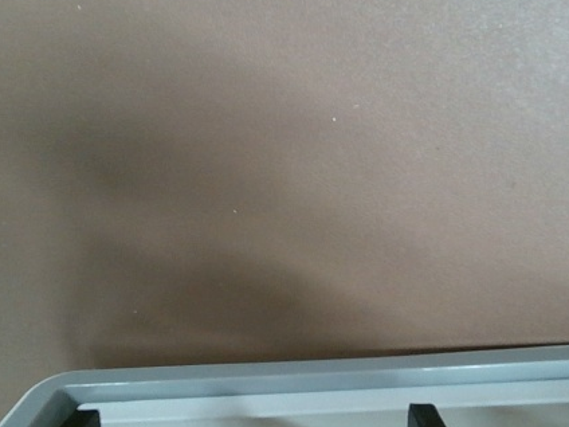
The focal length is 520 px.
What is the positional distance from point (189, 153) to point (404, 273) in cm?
9.3

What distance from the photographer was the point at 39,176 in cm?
19.8

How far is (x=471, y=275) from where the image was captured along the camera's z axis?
0.198 m

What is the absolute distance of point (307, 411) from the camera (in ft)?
0.624

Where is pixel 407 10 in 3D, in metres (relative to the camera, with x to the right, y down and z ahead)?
(0.040, -0.067, 0.171)

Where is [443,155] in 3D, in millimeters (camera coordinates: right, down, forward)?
(57, -21, 184)

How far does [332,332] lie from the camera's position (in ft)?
0.685

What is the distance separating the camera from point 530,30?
17.0cm

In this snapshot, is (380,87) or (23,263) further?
(23,263)

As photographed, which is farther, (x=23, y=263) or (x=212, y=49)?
(x=23, y=263)

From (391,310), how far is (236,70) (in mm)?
108

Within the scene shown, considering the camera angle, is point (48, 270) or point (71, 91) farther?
point (48, 270)

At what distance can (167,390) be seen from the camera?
0.641 ft

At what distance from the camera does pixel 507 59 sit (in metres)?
0.173

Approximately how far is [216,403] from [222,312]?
0.115 ft

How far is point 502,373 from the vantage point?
0.185m

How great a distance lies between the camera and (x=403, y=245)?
0.642ft

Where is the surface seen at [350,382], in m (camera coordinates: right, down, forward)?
(0.024, 0.062, 0.190)

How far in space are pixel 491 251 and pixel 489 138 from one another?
0.141 ft

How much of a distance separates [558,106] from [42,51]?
18.0 centimetres

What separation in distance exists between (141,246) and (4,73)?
79 mm
